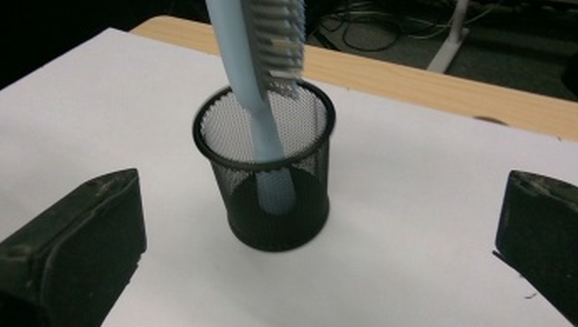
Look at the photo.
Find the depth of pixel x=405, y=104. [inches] 14.7 in
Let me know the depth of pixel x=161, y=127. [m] 0.382 m
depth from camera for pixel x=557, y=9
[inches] 67.9 in
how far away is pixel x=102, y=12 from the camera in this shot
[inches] 50.9 in
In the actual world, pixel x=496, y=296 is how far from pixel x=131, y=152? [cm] 33.2 cm
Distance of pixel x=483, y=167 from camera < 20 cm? No
